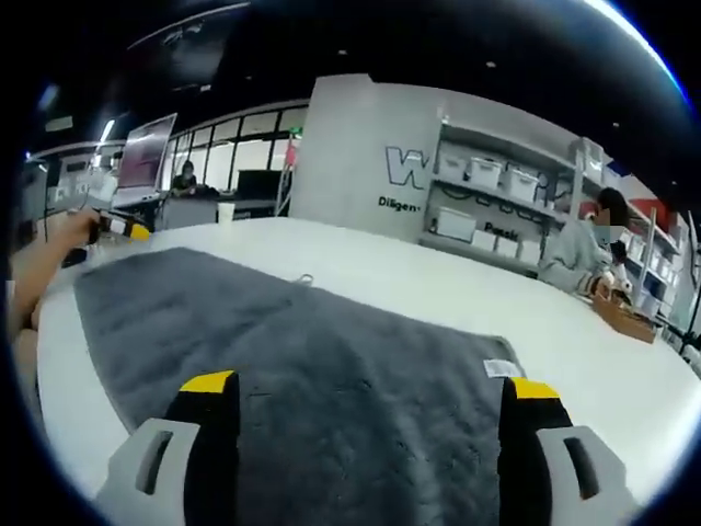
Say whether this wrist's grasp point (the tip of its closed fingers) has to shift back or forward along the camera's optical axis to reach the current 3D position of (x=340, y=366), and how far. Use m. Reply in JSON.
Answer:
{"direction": "forward", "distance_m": 0.082}

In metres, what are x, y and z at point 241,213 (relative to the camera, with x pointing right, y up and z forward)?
(-1.402, 0.698, 2.357)

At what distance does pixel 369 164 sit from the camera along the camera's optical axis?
102.40 inches

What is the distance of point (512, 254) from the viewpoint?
2.04m

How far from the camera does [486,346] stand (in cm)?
27.8

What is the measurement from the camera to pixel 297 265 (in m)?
0.48

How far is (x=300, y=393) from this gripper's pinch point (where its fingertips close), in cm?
8.5

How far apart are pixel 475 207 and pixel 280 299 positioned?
2609 mm

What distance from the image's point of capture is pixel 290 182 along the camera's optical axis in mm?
2630

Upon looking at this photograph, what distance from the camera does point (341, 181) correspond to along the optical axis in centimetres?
271.9

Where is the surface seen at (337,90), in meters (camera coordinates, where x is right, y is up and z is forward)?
(-0.330, 2.404, 2.338)

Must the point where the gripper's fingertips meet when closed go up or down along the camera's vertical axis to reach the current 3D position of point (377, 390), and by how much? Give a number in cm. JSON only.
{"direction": "down", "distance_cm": 4.7}

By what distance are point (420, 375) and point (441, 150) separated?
2701 mm

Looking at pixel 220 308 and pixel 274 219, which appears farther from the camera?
pixel 274 219

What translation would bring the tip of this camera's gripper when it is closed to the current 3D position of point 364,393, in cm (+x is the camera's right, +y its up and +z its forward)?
(-1.0, -4.8, 5.2)

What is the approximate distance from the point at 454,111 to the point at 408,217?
150.3 centimetres

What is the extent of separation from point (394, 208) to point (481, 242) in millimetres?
1092

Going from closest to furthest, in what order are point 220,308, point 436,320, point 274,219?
point 220,308
point 436,320
point 274,219

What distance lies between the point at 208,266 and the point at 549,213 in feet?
8.02

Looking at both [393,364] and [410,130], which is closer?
[393,364]

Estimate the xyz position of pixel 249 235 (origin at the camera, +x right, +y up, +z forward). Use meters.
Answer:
(-0.372, 0.126, 0.689)

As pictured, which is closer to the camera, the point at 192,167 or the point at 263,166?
the point at 192,167

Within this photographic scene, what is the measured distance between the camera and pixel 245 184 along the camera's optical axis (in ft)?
10.96

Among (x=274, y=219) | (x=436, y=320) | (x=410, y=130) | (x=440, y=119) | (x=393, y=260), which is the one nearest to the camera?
(x=436, y=320)

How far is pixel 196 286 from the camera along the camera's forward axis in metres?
0.29

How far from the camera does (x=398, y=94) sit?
2251 millimetres

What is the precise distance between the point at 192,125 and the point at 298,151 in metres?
3.85
